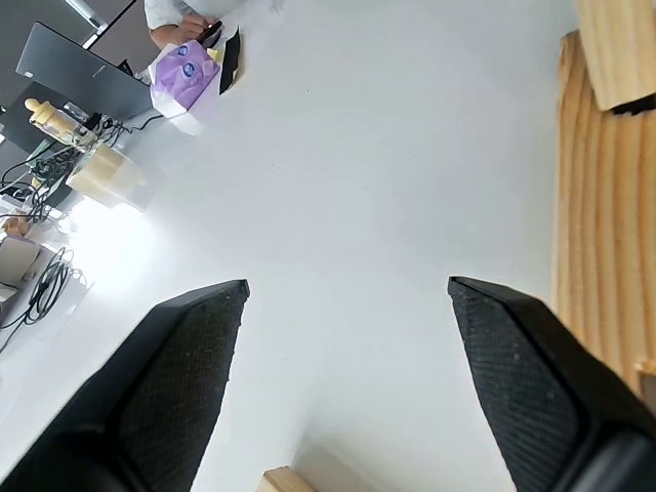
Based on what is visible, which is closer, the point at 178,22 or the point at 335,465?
the point at 335,465

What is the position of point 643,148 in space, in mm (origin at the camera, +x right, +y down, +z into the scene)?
(122, -47, 123)

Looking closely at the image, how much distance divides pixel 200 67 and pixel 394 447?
666 mm

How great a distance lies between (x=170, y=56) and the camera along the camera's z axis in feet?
1.837

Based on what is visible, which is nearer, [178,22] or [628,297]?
[628,297]

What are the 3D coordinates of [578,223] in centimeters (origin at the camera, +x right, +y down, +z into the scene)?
(9.5, -1.7, 12.3)

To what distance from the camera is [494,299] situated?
0.239 ft

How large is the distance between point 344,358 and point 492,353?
0.104 meters

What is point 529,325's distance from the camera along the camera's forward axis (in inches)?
2.45

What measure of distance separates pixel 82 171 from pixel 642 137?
0.808m

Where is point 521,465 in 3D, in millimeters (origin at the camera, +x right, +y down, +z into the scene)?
(37, 40, 63)

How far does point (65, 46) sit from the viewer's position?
576mm

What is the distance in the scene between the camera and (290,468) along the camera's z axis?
15.2 cm

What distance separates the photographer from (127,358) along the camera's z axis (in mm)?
57

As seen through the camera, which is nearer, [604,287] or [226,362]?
[226,362]

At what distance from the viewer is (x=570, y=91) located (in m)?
0.150

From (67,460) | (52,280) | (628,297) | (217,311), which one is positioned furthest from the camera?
(52,280)

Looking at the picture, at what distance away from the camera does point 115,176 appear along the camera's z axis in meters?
0.622

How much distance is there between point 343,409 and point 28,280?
2.492 ft

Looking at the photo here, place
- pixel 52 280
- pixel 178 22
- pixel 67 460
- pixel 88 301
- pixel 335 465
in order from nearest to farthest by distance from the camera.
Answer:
pixel 67 460, pixel 335 465, pixel 88 301, pixel 52 280, pixel 178 22

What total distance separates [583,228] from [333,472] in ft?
0.483

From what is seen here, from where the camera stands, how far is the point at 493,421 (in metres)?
0.074
